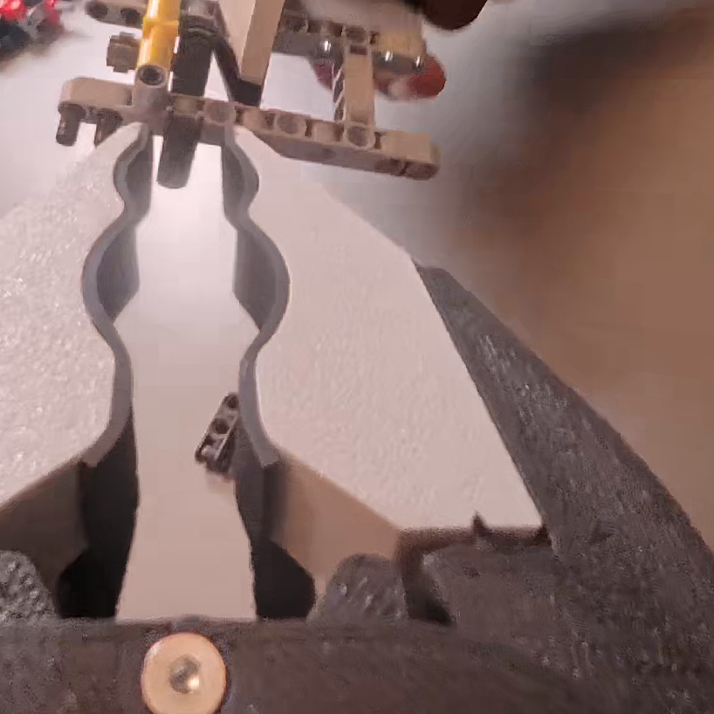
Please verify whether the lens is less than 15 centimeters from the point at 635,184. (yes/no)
no
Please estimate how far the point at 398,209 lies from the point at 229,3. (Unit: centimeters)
11.1 centimeters
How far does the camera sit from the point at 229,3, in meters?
0.151 meters
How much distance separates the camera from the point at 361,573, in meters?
0.068 meters
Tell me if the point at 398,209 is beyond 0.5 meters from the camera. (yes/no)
no
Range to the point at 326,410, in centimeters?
8.0 centimeters
